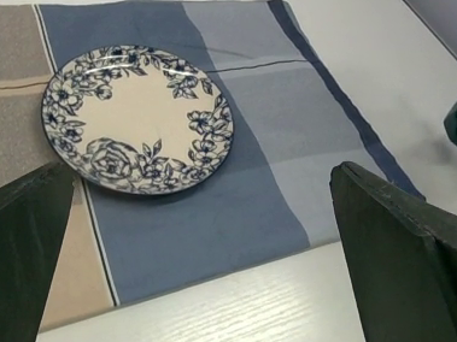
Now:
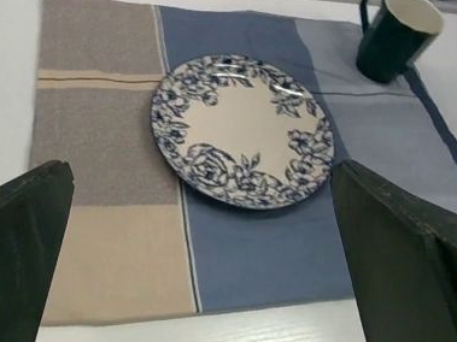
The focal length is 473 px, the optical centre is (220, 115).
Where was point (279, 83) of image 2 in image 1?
[172, 67]
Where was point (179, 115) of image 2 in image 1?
[73, 113]
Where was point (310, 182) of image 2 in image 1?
[213, 159]
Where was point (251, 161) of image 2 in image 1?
[153, 149]
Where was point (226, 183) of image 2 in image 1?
[129, 174]
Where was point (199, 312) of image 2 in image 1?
[117, 305]
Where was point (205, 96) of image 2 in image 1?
[99, 91]
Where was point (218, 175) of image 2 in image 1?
[121, 167]
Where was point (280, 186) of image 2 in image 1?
[184, 167]
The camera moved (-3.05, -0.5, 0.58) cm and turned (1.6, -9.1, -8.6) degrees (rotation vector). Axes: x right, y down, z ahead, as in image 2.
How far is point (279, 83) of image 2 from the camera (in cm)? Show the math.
Same point in image 1: (172, 67)
Lens distortion: small
With the camera's turn undone = (172, 67) rotated by (-1.6, 9.1, 8.6) degrees = (254, 79)
Disparity in x = 254 - 279 = -25 px
Pixels from centre = 254 - 220 = 34 px
Depth = (focal length * move right - pixels from centre * move ahead) / disparity = (473 * (-3.05) - 34 * 0.58) / (-25) = (-1442.65 - 19.72) / (-25) = -1462.37 / (-25) = 58.5 cm
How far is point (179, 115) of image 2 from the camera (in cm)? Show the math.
Same point in image 1: (73, 113)
Lens distortion: small
With the camera's turn undone = (73, 113) rotated by (-1.6, 9.1, 8.6) degrees = (153, 110)
Disparity in x = 153 - 179 = -26 px
Pixels from centre = 153 - 220 = -67 px
Depth = (focal length * move right - pixels from centre * move ahead) / disparity = (473 * (-3.05) - (-67) * 0.58) / (-26) = (-1442.65 - (-38.86)) / (-26) = -1403.79 / (-26) = 54.0 cm
